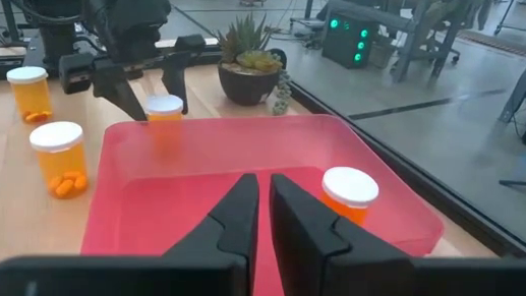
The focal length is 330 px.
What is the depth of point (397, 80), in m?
3.28
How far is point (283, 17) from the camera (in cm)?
437.8
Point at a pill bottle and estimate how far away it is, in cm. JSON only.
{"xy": [57, 137], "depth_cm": 30.0}
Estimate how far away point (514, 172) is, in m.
2.02
